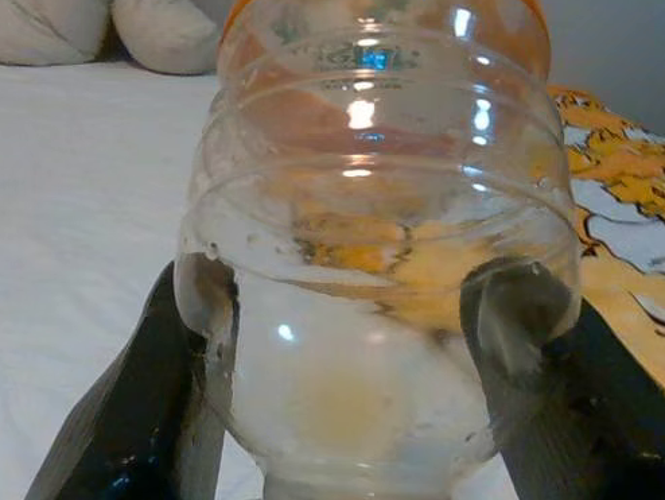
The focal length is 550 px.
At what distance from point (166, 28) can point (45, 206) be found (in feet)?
1.82

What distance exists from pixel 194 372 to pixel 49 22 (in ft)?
3.54

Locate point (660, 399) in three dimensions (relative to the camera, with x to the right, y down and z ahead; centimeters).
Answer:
(4.0, 1.8, 6.8)

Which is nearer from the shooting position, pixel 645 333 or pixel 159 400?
pixel 159 400

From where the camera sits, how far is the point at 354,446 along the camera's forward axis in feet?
0.24

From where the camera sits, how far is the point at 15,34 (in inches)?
36.02

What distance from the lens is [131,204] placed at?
53.5cm

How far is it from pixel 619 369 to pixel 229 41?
0.08 meters

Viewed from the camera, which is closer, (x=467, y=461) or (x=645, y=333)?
(x=467, y=461)

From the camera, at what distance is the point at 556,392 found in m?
0.08

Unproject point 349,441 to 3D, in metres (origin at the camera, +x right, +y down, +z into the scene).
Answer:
(0.002, 0.026, 0.074)

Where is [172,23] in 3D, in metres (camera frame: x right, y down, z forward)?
(-0.284, -0.403, 0.947)

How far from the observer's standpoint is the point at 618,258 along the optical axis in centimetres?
53.5

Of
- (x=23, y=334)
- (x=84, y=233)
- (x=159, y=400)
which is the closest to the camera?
(x=159, y=400)

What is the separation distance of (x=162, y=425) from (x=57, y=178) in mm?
583

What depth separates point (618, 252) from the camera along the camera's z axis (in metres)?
0.55

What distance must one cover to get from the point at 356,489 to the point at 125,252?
1.399 feet

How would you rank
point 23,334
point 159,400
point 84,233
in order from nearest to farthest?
point 159,400
point 23,334
point 84,233

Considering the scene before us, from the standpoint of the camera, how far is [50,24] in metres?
0.94

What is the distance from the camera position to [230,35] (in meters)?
0.09

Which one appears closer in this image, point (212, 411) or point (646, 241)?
point (212, 411)

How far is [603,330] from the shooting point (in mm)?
79

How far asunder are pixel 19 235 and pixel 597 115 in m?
0.99
